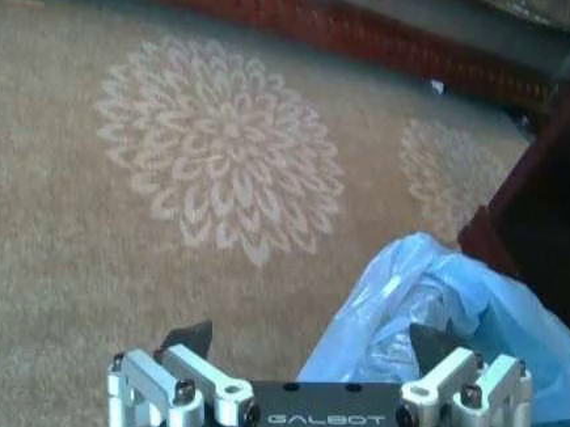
(1) How far is it from the surface at (x=91, y=308) over to the garbage bag seen at (x=481, y=334)?
Solution: Approx. 407 millimeters
(2) The garbage bag seen at (x=481, y=334) further away than the surface at (x=91, y=308)?
Solution: No
(3) how far away is the surface at (x=209, y=46) from the camera in this shot
Solution: Approx. 888 millimeters
